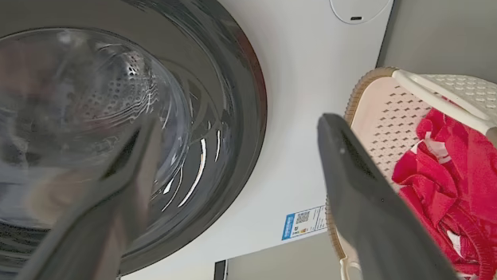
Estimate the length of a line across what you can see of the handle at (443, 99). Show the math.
Actual span: about 10.5 cm
Edges: (395, 70), (491, 128)
Span in the image = sqrt((491 - 395)^2 + (128 - 70)^2) = 112 px
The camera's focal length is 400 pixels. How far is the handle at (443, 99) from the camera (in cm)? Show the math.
Distance from the camera = focal length * actual span / span in the image = 400 * 10.5 / 112 = 37.5 cm
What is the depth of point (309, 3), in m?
0.51
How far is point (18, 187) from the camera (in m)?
0.51
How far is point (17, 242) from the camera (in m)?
0.52
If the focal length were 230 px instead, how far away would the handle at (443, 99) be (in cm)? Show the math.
Distance from the camera = focal length * actual span / span in the image = 230 * 10.5 / 112 = 21.6 cm
